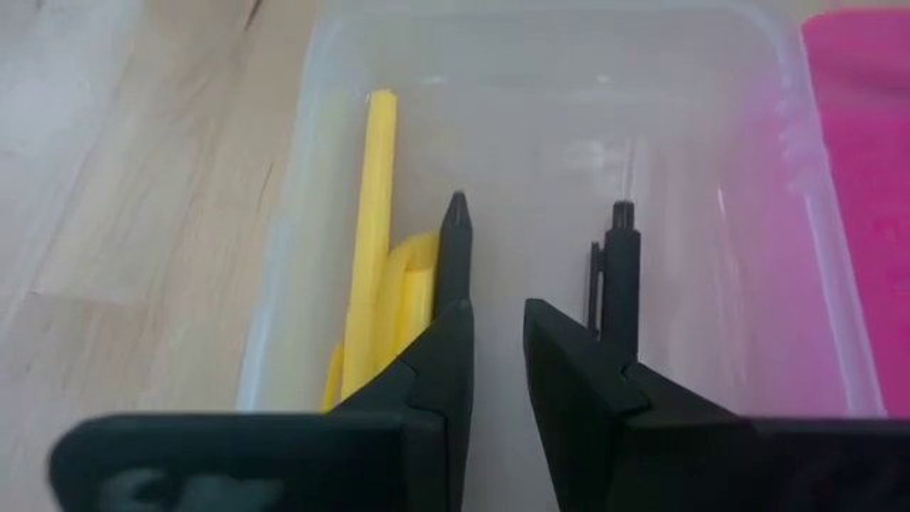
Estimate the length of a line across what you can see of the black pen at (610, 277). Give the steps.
True size ≈ 1.4 cm
Endpoints: (588, 277), (638, 278)
Size in the image = √((638 − 588)² + (278 − 277)²) = 50 px
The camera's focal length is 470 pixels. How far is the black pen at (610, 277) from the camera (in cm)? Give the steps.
Distance from the camera = focal length × true size ÷ size in the image = 470 × 1.4 ÷ 50 = 13.2 cm
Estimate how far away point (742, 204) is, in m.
0.151
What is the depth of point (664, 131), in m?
0.160
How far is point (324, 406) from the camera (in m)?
0.132
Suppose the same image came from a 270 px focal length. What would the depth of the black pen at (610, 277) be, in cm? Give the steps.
Distance from the camera = focal length × true size ÷ size in the image = 270 × 1.4 ÷ 50 = 7.6 cm
